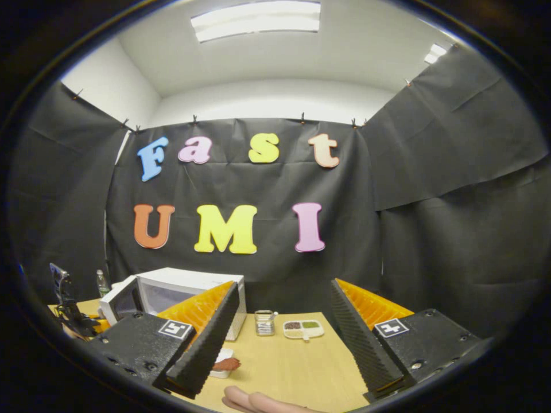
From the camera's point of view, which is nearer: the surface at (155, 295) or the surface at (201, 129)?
the surface at (155, 295)
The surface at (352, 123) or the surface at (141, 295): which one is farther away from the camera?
the surface at (352, 123)
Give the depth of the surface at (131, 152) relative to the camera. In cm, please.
99.7 cm
